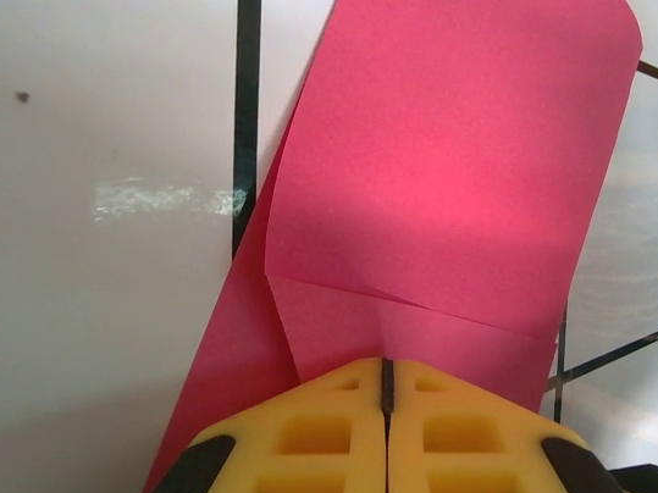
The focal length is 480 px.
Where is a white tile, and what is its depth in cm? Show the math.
Position in the image: (625, 289)
Edges: (621, 344), (646, 76)
Size in pixels = √((646 − 621)² + (344 − 76)²) = 269 px
Real size ≈ 9.5 cm
Distance = focal length × real size / size in pixels = 480 × 9.5 / 269 = 17.0 cm
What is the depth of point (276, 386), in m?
0.083
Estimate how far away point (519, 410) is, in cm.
7.0
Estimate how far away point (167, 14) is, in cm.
6.9
